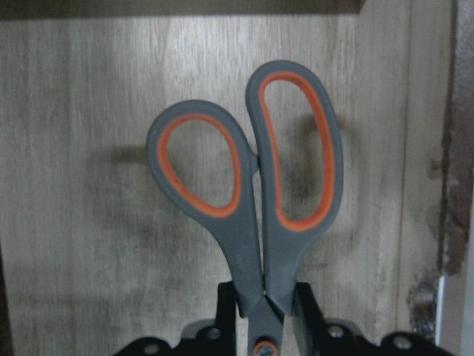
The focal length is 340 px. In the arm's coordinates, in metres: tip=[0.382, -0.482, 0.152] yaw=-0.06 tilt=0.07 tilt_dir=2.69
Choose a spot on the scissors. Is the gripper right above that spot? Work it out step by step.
Scissors: at (265, 291)
Going straight down, the gripper lands at: (264, 303)
Error right in the image ≈ 0.000 m
Error up in the image ≈ 0.013 m
Image right, in the arm's axes = (cos(yaw), sin(yaw)) = (cos(-0.06), sin(-0.06)) = (0.998, -0.060)
Image up, in the arm's axes = (-sin(yaw), cos(yaw)) = (0.060, 0.998)
Move = error right × image right + error up × image up = 0.000 × (0.998, -0.060) + 0.013 × (0.060, 0.998) = (0.001, 0.013) m
New position = tip + move = (0.382, -0.482) + (0.001, 0.013) = (0.383, -0.469) m
Distance to move = √(0.001² + 0.013²) = 0.013 m
Lined up (within 0.02 m)? 0.013 < 0.02, so yes
